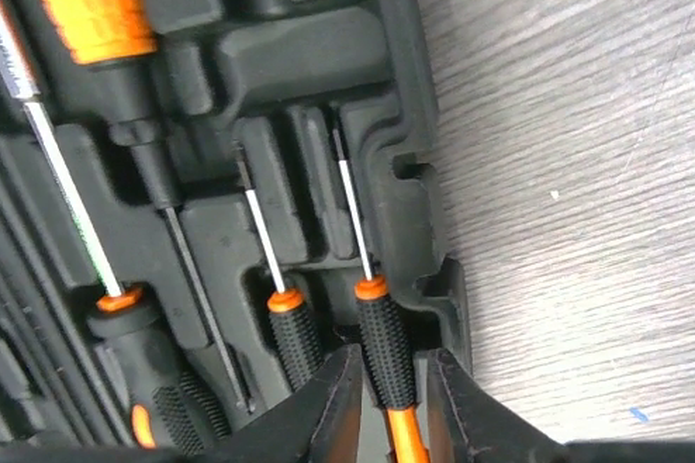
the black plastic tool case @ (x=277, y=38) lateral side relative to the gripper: left
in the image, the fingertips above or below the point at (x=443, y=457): above
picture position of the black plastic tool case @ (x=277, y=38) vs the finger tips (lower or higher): higher
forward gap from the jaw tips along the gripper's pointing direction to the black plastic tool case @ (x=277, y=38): 6.9 cm
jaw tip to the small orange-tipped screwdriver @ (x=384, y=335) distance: 1.8 cm
